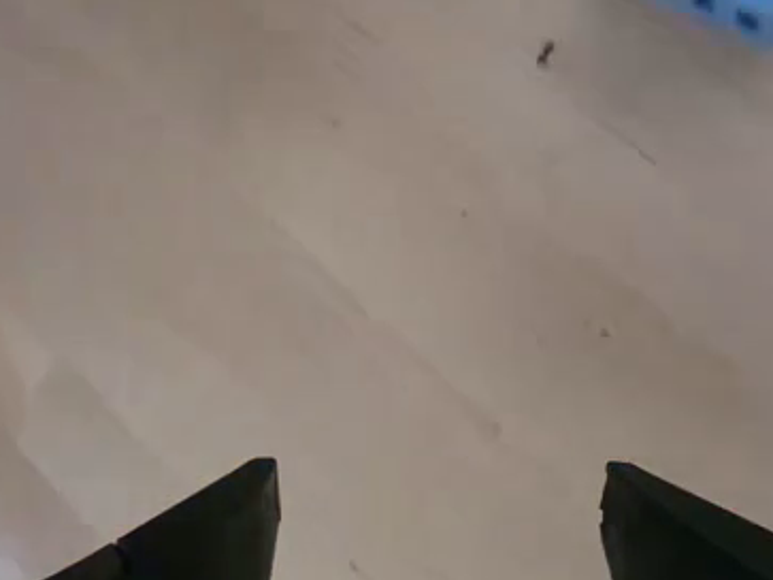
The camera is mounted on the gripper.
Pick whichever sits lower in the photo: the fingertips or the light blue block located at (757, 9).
the fingertips

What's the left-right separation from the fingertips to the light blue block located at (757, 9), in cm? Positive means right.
6.1

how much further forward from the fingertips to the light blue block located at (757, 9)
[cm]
4.5

